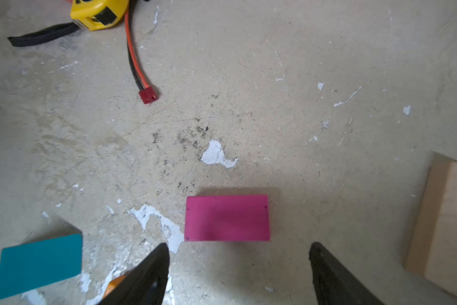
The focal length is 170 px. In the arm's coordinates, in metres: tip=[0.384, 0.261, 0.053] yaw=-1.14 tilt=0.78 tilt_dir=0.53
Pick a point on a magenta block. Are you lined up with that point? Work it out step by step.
Magenta block: at (227, 218)
Where the gripper would land if lowered vertically: (240, 245)
Offset right in the picture ≈ -0.009 m
Offset up in the picture ≈ 0.016 m
Picture right, in the arm's axes = (cos(yaw), sin(yaw)) = (cos(-1.14), sin(-1.14)) = (0.418, -0.909)
Picture up, in the arm's axes = (-sin(yaw), cos(yaw)) = (0.909, 0.418)
Move = offset right * picture right + offset up * picture up = -0.009 * (0.418, -0.909) + 0.016 * (0.909, 0.418) = (0.011, 0.015) m
Goal = tip + move = (0.384, 0.261) + (0.011, 0.015) = (0.395, 0.276) m
Length of the move = sqrt(0.011^2 + 0.015^2) = 0.019 m
Lined up (within 0.02 m)? 0.019 < 0.02, so yes
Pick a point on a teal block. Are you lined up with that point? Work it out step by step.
Teal block: at (38, 264)
Where the gripper would land if lowered vertically: (240, 245)
Offset right in the picture ≈ -0.146 m
Offset up in the picture ≈ -0.012 m
Picture right, in the arm's axes = (cos(yaw), sin(yaw)) = (cos(-1.14), sin(-1.14)) = (0.418, -0.909)
Picture up, in the arm's axes = (-sin(yaw), cos(yaw)) = (0.909, 0.418)
Move = offset right * picture right + offset up * picture up = -0.146 * (0.418, -0.909) + (-0.012) * (0.909, 0.418) = (-0.072, 0.128) m
Goal = tip + move = (0.384, 0.261) + (-0.072, 0.128) = (0.312, 0.389) m
Length of the move = sqrt((-0.072)^2 + 0.128^2) = 0.147 m
Lined up (within 0.02 m)? 0.147 >= 0.02, so no
